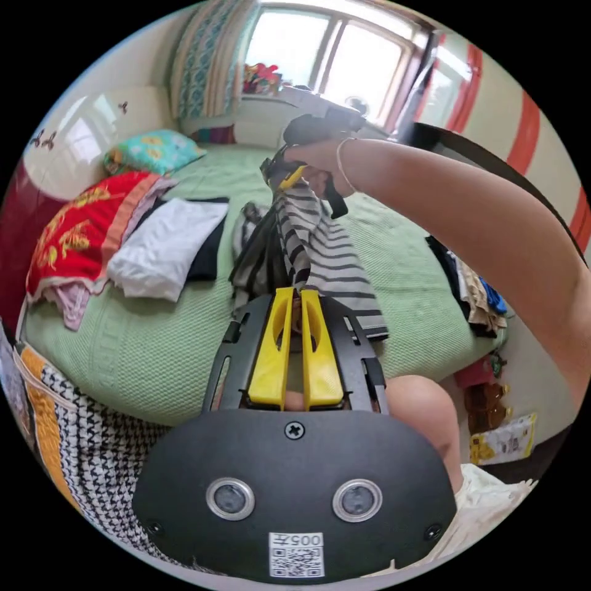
Query: From where this photo was taken, how far away is the spot at 396,308? (in centimeters) Just the number.
Result: 45.9
Query: In this picture, how far from the camera is the spot at 178,184? (in centimeters) Just the number.
Result: 62.4
Query: Where along the depth axis is the spot at 146,346, counting from the camera? (in centimeters) Just the number.
Result: 26.4
Query: Camera distance of the spot at 217,276? (in centimeters) Just the number.
Result: 37.1
Query: Give me the direct distance from the spot at 372,216 to the spot at 178,184. (in centimeters) Just the number.
Result: 98.6
Query: distance from camera to the spot at 152,308? (in centimeters) Just the number.
Result: 30.8
